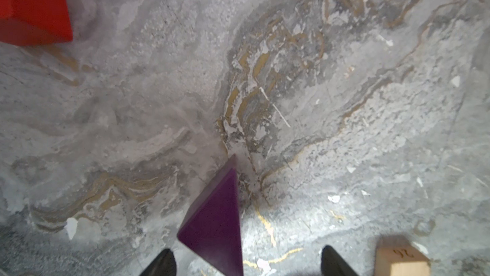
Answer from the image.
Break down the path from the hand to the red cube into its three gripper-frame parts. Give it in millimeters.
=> The displacement from the fingertips to the red cube in the end-effector frame is 91 mm to the left, 96 mm up and 32 mm forward.
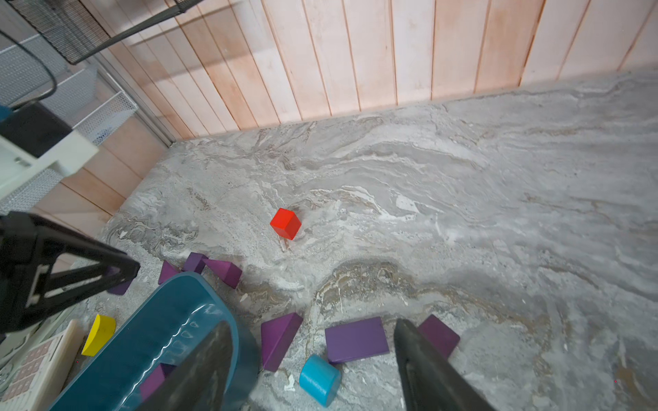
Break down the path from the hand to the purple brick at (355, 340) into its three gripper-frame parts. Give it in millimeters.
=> The displacement from the fingertips to the purple brick at (355, 340) in the end-effector frame is 39 mm to the right, 132 mm down and 87 mm forward.
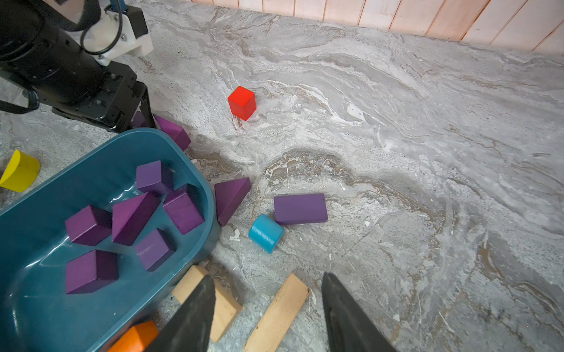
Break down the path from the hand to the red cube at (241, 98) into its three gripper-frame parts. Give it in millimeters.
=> The displacement from the fingertips to the red cube at (241, 98) in the end-effector frame is 45 mm to the left, 50 mm up and 245 mm forward.
